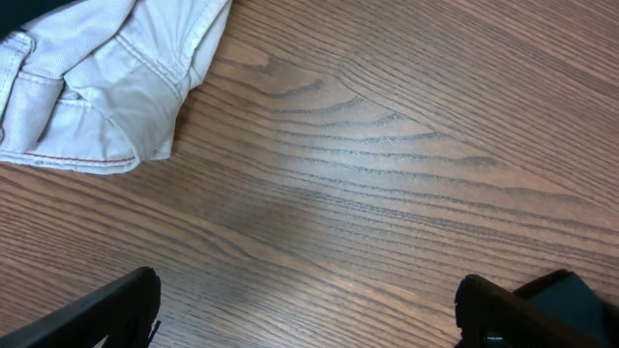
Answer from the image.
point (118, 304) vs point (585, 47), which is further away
point (585, 47)
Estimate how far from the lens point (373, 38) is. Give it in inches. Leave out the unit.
8.9
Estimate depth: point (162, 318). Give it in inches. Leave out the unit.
8.6
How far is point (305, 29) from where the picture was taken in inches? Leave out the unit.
8.6
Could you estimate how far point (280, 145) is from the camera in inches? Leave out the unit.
8.7
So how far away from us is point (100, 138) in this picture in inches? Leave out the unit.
6.5
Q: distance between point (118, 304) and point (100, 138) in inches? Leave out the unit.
4.8
